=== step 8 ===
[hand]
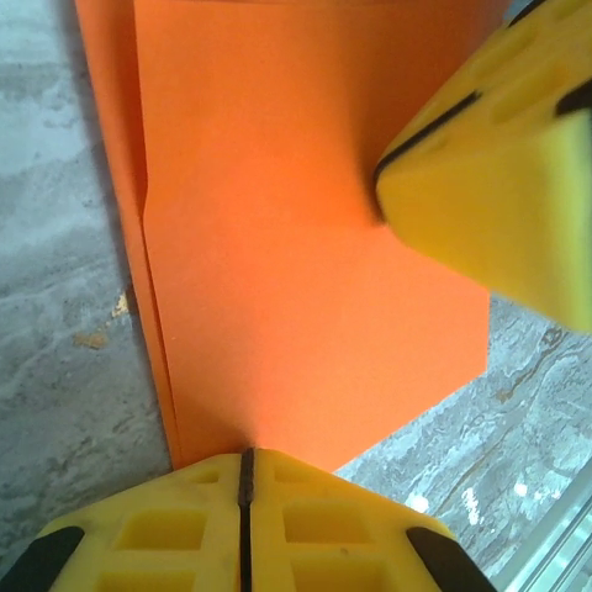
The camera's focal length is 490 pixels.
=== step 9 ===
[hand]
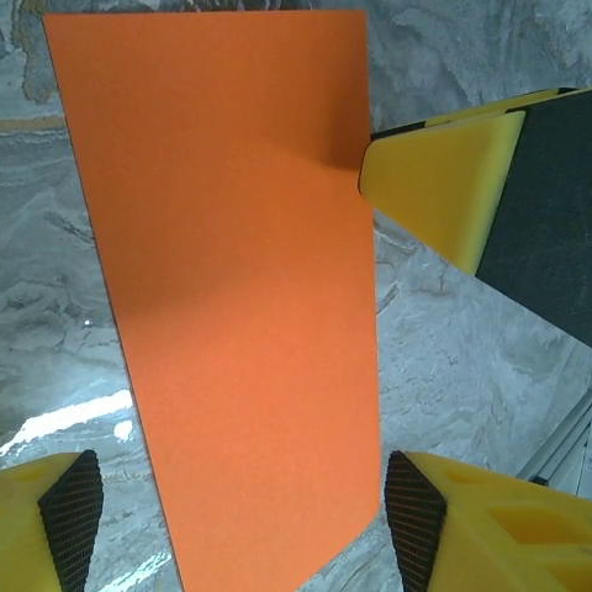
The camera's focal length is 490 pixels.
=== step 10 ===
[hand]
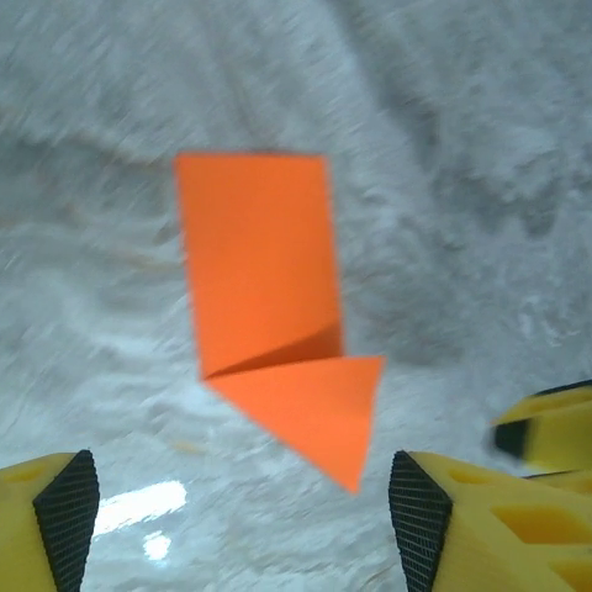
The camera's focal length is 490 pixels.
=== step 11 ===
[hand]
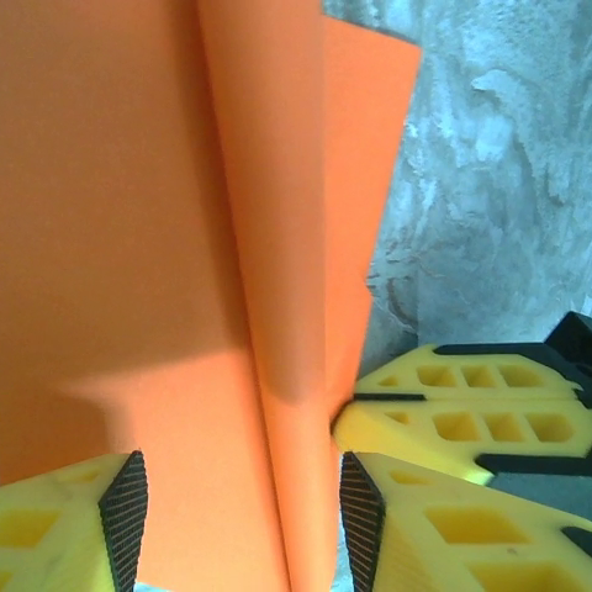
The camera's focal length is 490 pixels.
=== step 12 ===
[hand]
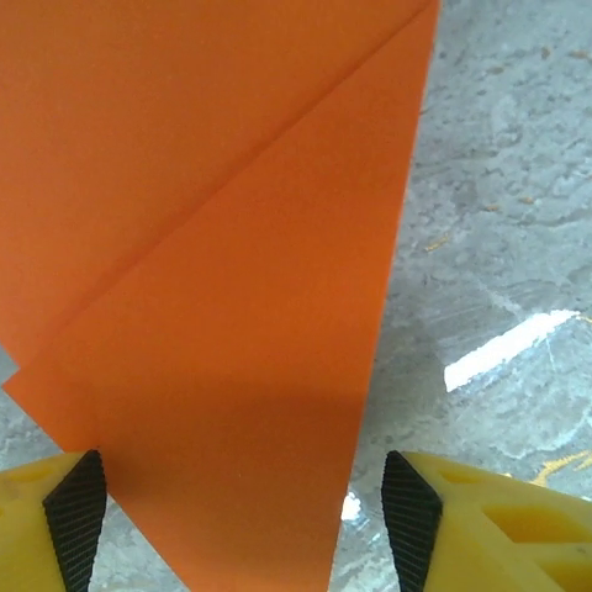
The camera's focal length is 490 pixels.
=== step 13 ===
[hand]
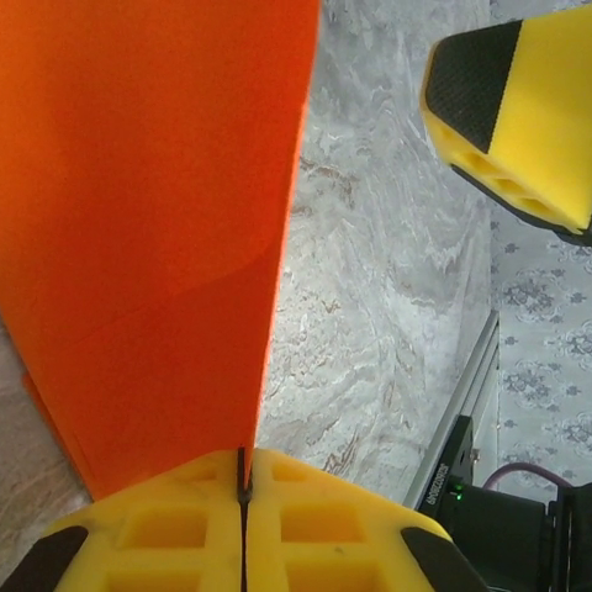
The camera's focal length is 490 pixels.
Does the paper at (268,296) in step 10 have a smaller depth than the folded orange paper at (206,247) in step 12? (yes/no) no
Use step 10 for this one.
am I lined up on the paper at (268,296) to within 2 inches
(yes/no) yes
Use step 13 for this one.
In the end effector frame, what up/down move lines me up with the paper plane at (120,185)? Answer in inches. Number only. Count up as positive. 2.1
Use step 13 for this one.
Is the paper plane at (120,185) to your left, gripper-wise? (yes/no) yes
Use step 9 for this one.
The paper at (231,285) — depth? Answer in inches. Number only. 5.2
